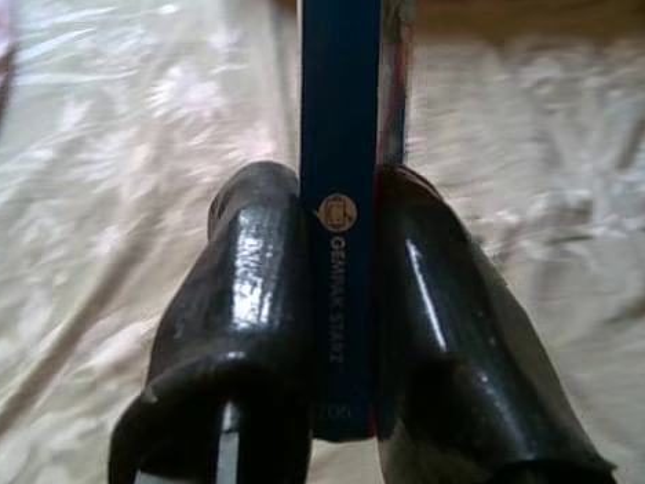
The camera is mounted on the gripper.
Can you tell how far the point at (x=61, y=226) is from the camera? Use meters. -> 0.458
How far back from the lens is the point at (x=579, y=395)? Use meters. -> 0.409
Which is nearer to the camera, would you say: the point at (x=347, y=419) or the point at (x=108, y=345)? -> point at (x=347, y=419)
